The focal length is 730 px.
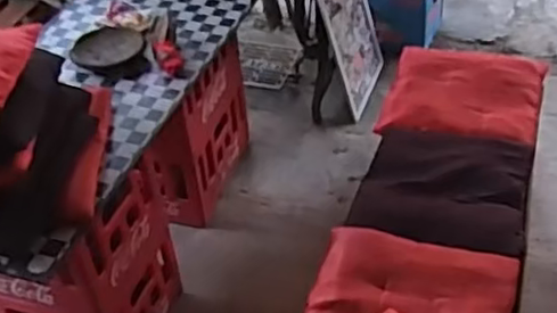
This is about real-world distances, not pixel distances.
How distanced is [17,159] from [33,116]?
0.357ft

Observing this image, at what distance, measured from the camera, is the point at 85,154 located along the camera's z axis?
1355mm

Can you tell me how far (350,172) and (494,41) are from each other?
727 mm

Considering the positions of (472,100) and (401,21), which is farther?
(401,21)

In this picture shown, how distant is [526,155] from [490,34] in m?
0.920

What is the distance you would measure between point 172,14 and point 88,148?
1.425 ft

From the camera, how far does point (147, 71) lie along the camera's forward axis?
1.518m

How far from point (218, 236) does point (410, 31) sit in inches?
34.14

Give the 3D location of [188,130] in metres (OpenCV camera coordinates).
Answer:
(-0.205, -0.060, 1.681)

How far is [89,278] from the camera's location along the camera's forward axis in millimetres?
1334

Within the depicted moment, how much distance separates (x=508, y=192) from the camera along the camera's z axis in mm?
1422

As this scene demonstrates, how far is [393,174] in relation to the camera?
4.698 feet

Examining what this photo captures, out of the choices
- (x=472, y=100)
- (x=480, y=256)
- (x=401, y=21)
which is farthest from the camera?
(x=401, y=21)

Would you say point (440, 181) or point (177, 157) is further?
point (177, 157)

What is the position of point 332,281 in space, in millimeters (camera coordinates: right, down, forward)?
(97, 226, 1309)

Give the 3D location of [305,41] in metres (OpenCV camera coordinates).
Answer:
(0.078, -0.326, 2.064)

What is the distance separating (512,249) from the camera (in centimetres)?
135.8

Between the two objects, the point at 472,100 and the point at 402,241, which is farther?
the point at 472,100

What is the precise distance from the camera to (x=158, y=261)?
5.222ft

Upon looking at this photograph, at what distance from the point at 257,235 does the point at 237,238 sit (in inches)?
2.08

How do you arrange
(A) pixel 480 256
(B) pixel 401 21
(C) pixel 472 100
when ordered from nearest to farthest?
(A) pixel 480 256 → (C) pixel 472 100 → (B) pixel 401 21

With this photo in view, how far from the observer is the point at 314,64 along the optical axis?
2.140 m

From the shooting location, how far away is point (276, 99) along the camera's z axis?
2.164 metres
